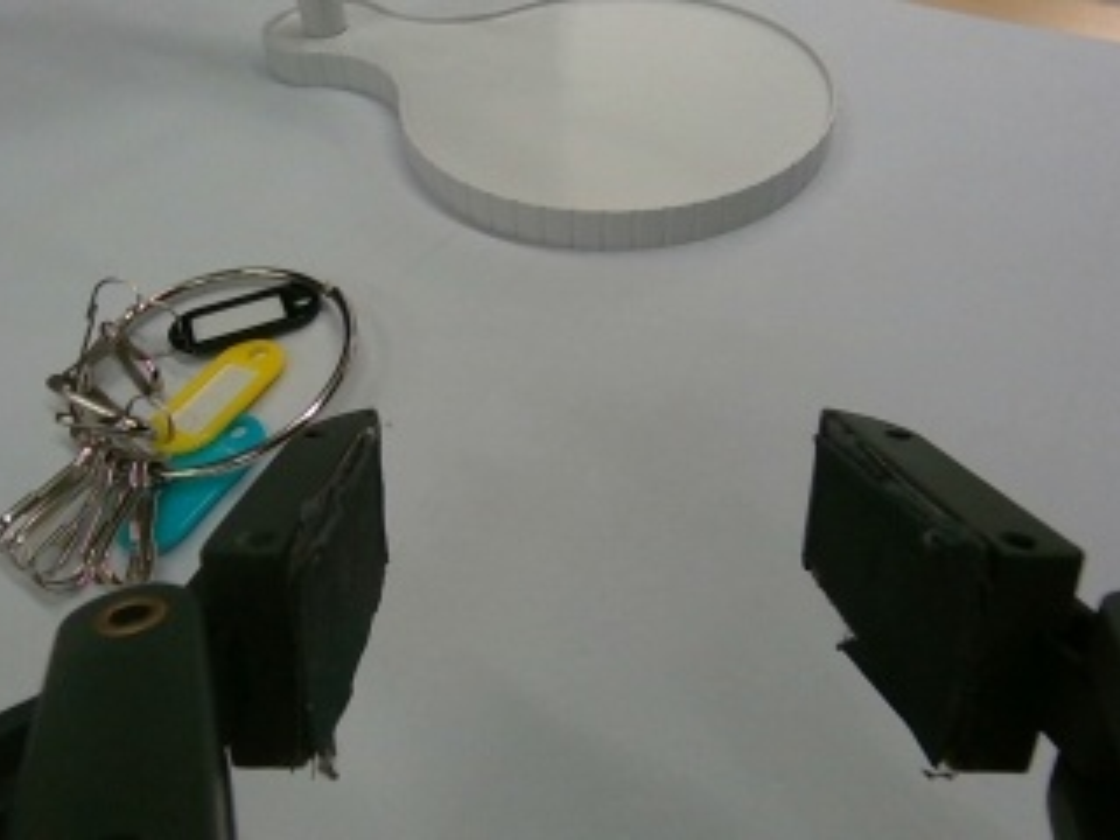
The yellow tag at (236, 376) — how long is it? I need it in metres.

0.05 metres

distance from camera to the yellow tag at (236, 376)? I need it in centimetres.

23 centimetres

